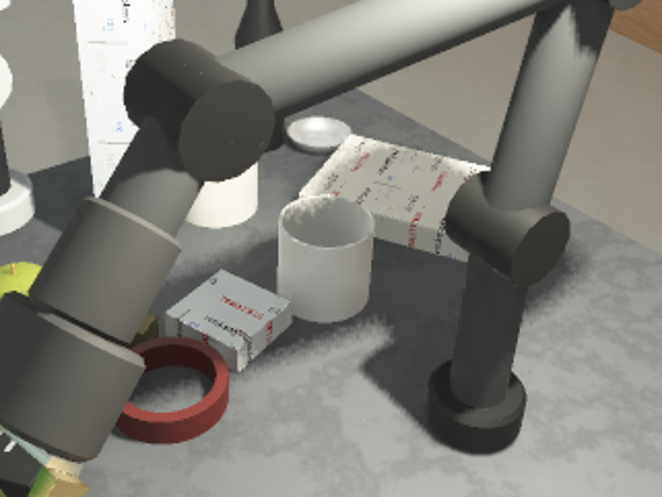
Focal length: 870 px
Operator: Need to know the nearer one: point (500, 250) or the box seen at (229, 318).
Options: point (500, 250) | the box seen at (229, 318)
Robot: point (500, 250)
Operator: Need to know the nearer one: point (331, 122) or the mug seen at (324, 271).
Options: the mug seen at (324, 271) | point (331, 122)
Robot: the mug seen at (324, 271)
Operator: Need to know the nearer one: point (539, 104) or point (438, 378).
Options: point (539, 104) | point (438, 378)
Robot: point (539, 104)
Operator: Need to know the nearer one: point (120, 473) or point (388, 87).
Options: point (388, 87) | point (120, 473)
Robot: point (120, 473)
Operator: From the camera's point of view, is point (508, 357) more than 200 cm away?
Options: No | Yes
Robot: No
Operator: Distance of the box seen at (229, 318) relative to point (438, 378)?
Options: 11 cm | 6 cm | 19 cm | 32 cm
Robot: 19 cm
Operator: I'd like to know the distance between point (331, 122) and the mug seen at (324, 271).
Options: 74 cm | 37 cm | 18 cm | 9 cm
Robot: 37 cm
